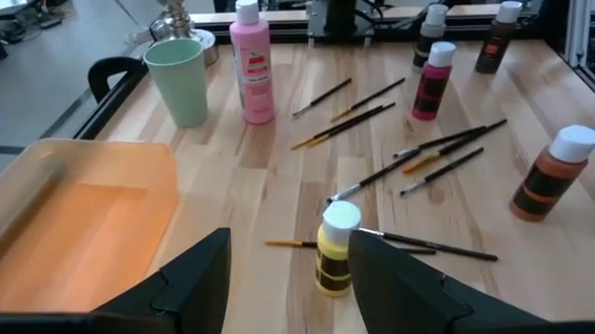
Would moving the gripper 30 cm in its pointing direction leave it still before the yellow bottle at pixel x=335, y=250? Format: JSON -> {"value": false}
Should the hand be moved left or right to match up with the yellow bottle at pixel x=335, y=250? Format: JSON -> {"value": "right"}
